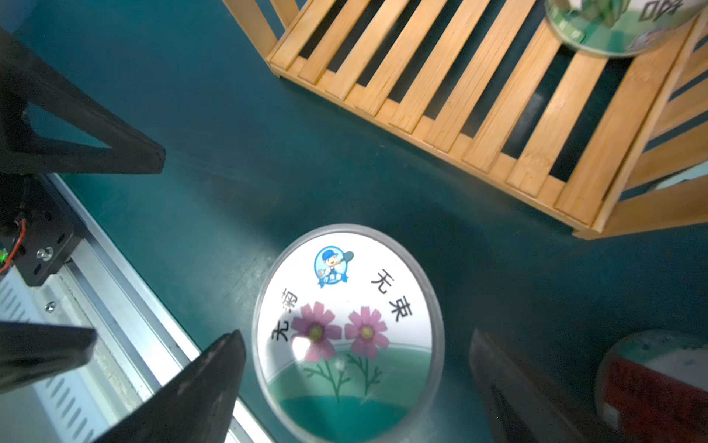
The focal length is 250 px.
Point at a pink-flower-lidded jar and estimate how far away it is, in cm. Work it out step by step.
Position in the image: (350, 334)
Endpoints: (253, 333), (443, 333)
Apparent span = 443 - 253 = 190 px
Physical span ≈ 7.6 cm
Depth = focal length * physical span / apparent span = 250 * 7.6 / 190 = 10.0 cm
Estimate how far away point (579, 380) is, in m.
0.155
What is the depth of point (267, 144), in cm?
23.9
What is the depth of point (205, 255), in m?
0.225
